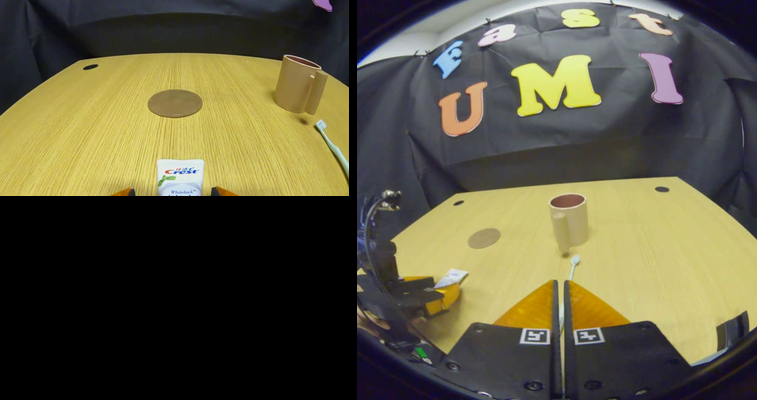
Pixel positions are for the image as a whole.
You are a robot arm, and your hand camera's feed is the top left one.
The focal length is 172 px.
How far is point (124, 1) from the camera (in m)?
0.432
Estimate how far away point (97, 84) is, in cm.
34.0
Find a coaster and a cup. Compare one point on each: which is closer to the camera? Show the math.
Coaster: pixel (175, 103), depth ≈ 26.1 cm
Cup: pixel (298, 91), depth ≈ 20.8 cm
Depths: 20.8 < 26.1
Closer to the camera: cup
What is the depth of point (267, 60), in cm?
53.0
